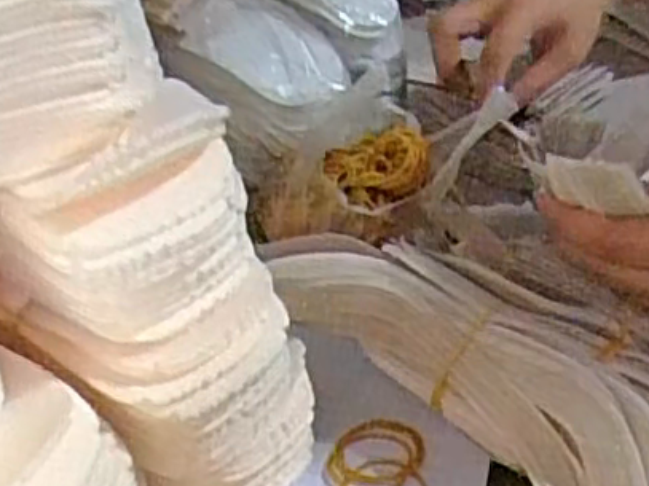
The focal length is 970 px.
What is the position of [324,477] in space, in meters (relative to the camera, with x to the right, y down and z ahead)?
(0.000, 0.113, 0.466)

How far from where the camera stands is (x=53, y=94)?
1.003 ft

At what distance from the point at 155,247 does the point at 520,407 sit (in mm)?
194

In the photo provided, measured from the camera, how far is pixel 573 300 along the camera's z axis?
0.50 meters

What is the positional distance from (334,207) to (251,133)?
0.10 meters

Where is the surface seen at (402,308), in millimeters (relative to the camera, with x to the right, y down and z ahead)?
(37, 31, 453)

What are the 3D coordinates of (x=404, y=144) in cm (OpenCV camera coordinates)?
(4.7, -5.8, 57.6)

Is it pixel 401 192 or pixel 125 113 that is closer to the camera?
pixel 125 113

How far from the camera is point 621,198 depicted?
0.45 m

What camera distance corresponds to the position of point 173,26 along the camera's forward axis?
0.59m

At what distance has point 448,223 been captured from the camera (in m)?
0.55

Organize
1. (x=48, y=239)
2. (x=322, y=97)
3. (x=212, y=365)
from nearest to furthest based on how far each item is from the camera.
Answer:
(x=48, y=239) < (x=212, y=365) < (x=322, y=97)

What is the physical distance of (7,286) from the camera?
0.38 meters

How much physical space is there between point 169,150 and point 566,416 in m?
0.22

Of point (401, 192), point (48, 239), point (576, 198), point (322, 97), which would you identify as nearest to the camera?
point (48, 239)

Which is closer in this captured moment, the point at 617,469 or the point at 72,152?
the point at 72,152

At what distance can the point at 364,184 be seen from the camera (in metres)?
0.57

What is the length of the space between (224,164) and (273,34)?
29.7 cm

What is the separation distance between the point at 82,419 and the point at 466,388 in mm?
188

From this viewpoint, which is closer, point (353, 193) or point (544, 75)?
point (353, 193)

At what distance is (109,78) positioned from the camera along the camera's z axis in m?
0.32

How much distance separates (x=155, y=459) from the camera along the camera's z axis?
0.39 meters

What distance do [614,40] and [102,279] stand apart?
22.57 inches
